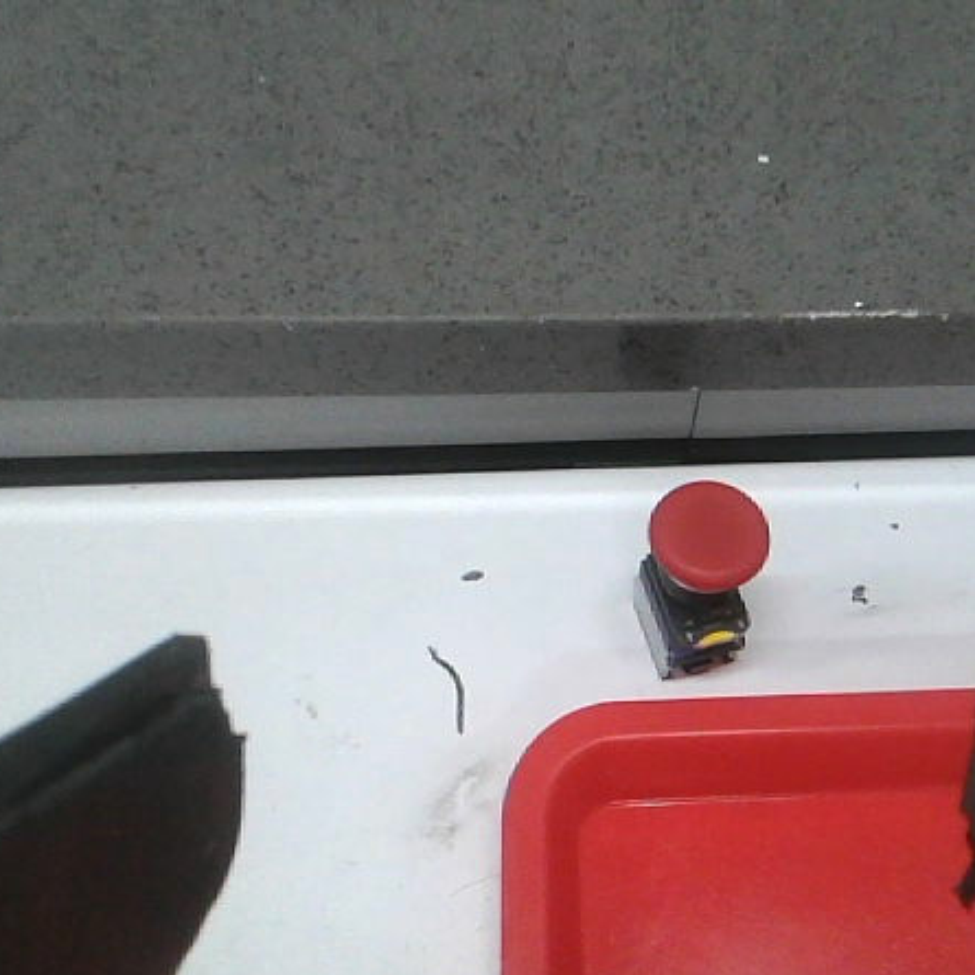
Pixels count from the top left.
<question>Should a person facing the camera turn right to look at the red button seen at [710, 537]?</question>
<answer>no</answer>
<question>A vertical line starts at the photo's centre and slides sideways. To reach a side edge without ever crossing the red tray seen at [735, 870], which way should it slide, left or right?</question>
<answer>left</answer>
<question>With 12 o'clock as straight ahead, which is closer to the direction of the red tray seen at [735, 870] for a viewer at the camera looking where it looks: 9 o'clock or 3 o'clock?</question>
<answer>3 o'clock</answer>
